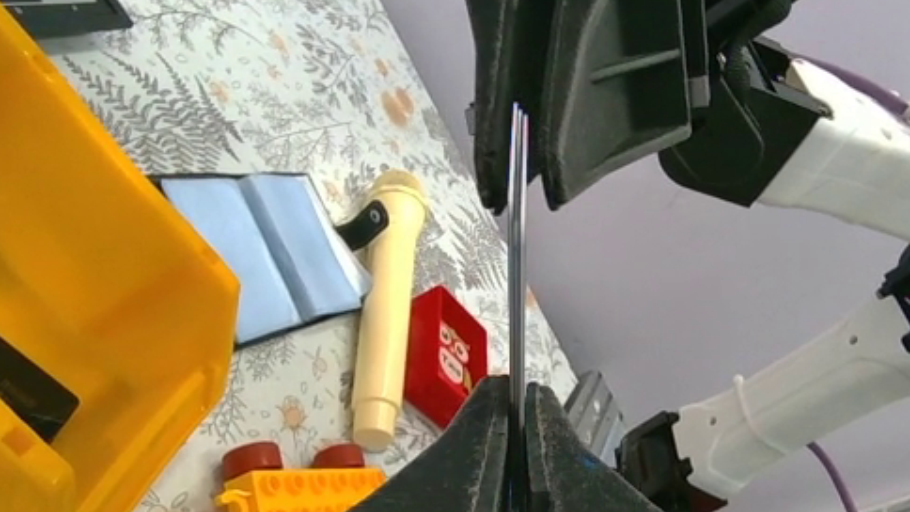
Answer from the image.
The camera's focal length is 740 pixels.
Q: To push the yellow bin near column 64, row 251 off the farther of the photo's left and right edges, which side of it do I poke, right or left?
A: left
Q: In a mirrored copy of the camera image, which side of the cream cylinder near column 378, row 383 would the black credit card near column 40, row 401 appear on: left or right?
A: right
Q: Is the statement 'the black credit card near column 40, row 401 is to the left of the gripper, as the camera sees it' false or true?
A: true
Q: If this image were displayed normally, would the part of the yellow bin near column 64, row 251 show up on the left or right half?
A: left
